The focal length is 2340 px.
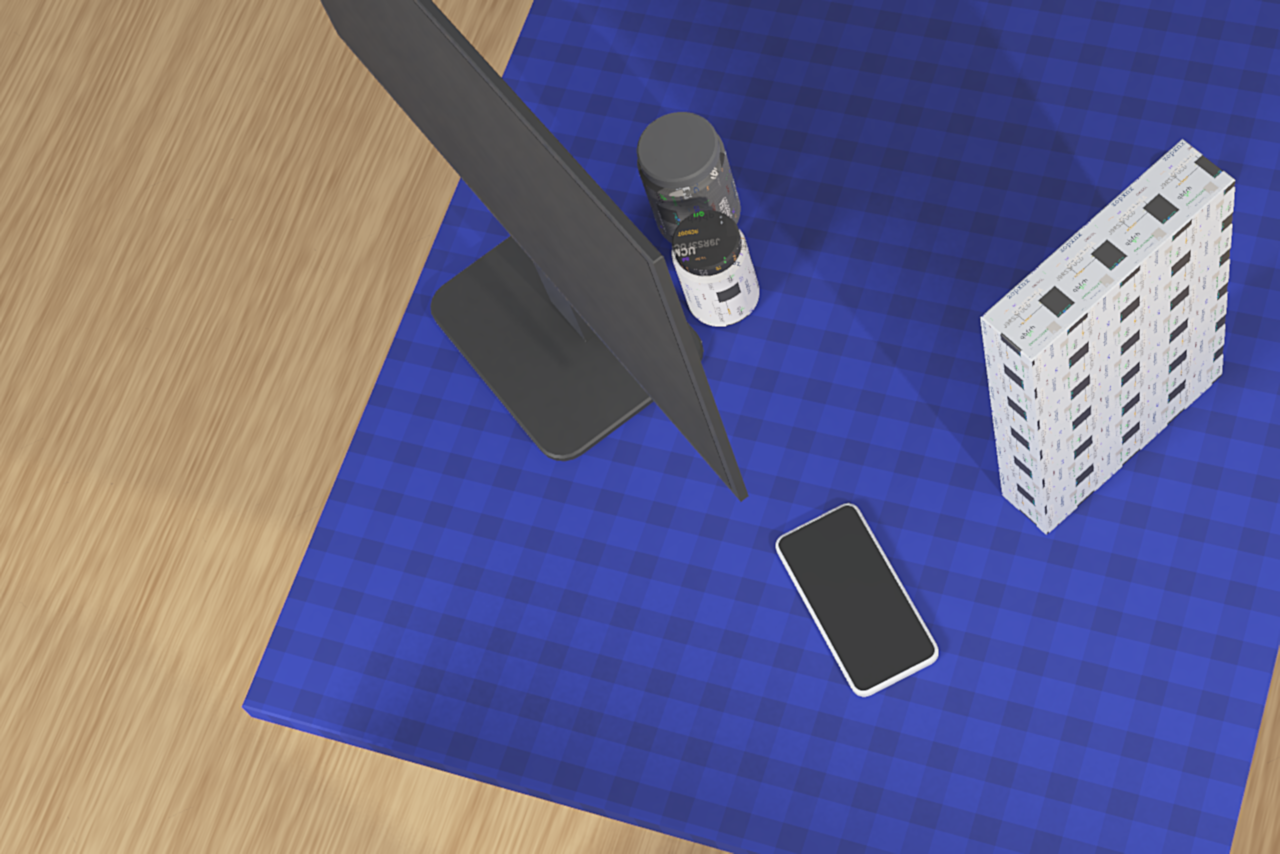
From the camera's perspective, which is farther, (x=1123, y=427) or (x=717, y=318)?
(x=717, y=318)

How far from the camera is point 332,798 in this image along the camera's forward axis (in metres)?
2.700

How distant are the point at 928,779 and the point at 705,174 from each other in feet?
1.775

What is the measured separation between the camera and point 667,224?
80.65 inches

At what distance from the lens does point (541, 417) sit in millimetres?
2024

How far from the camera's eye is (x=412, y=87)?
1.887 metres

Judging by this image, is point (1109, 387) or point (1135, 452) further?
point (1135, 452)

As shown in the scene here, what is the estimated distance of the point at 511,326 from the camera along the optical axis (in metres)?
2.070

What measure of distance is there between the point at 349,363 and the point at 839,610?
1204 millimetres

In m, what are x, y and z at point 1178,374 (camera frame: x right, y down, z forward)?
(0.427, -0.042, 1.857)

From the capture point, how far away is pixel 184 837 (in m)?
2.714

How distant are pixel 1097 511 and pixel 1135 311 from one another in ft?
0.824

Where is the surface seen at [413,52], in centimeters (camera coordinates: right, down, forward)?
(-17.1, -28.2, 176.5)

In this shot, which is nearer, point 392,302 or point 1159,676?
point 1159,676

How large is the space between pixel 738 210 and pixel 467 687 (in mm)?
487

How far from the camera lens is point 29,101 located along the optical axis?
3.238 metres

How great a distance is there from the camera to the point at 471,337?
207.3 centimetres
